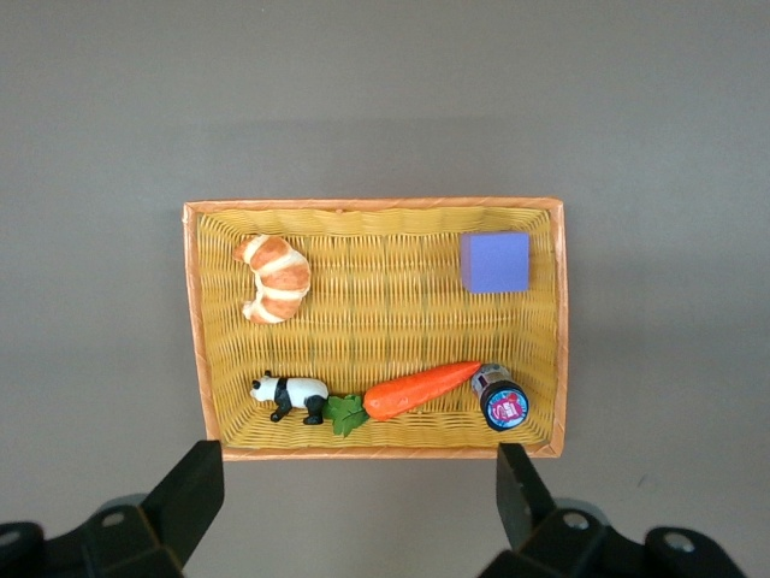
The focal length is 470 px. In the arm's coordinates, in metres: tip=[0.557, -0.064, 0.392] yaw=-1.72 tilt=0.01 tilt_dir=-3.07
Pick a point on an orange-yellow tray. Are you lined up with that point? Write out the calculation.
Orange-yellow tray: at (385, 302)
Where the gripper would land: (379, 313)
Offset right in the picture ~ 0.007 m
Offset up in the picture ~ 0.012 m
Picture right, in the arm's axes = (cos(yaw), sin(yaw)) = (cos(-1.72), sin(-1.72)) = (-0.149, -0.989)
Picture up, in the arm's axes = (-sin(yaw), cos(yaw)) = (0.989, -0.149)
Move = offset right * picture right + offset up * picture up = 0.007 * (-0.149, -0.989) + 0.012 * (0.989, -0.149) = (0.011, -0.009) m
New position = tip + move = (0.557, -0.064) + (0.011, -0.009) = (0.568, -0.073) m
Distance to move = sqrt(0.011**2 + (-0.009)**2) = 0.014 m
Lined up (within 0.02 m)? 0.014 < 0.02, so yes
